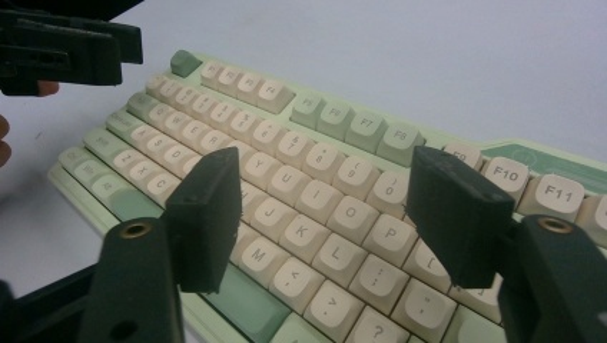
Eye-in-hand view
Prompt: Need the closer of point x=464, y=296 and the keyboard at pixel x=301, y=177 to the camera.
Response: Point x=464, y=296

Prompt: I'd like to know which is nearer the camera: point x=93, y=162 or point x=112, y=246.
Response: Point x=112, y=246

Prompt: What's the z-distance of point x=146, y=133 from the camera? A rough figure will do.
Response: 20 cm

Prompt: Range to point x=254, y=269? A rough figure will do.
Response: 13 cm

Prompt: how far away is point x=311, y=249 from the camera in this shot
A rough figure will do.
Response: 13 cm

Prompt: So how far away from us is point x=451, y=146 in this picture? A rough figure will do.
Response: 14 cm

